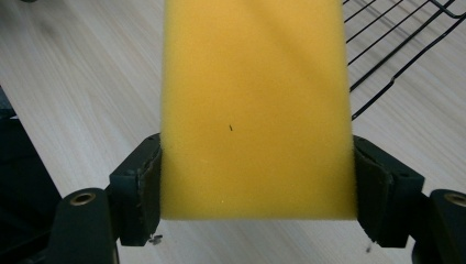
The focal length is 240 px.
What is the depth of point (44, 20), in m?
0.28
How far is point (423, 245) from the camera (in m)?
0.06
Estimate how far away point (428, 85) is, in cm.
25.3
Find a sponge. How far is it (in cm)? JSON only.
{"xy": [257, 162], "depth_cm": 8.3}
